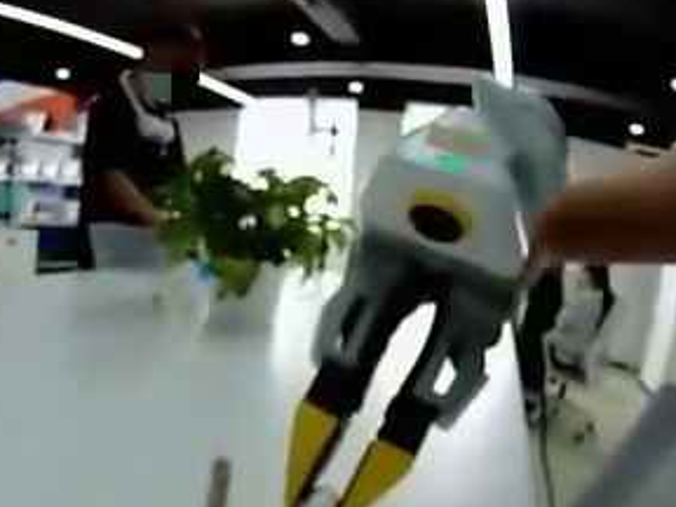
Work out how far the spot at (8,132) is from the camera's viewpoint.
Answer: The depth is 3.39 m.
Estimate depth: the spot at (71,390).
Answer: It's 0.48 m away.
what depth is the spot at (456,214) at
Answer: 0.19 m, roughly.
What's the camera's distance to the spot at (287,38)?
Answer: 4.75 m or so.
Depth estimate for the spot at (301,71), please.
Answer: The spot at (301,71) sits about 5.04 m away.
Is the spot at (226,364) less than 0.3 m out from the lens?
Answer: Nope.
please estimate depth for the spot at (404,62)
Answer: Depth: 4.68 m.
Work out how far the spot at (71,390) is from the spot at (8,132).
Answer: Somewhere around 3.95 m.
